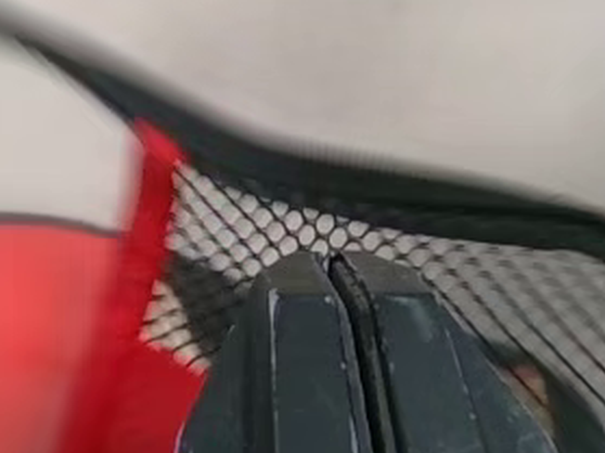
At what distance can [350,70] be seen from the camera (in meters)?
0.356

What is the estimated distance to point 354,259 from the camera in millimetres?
89

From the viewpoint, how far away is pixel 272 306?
0.256 ft

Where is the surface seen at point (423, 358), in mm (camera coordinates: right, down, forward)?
(10, 11, 73)

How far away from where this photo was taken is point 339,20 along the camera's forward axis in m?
0.390

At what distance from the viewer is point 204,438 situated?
2.67 inches

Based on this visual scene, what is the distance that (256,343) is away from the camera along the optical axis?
75 millimetres

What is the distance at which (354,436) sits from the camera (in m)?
0.066

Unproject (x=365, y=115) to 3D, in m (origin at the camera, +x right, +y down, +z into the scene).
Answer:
(0.024, -0.043, 0.330)

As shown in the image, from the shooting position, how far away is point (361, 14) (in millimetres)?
392

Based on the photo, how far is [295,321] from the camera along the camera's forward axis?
0.248ft

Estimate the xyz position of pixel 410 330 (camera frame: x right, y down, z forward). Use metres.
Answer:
(0.009, 0.009, 0.076)
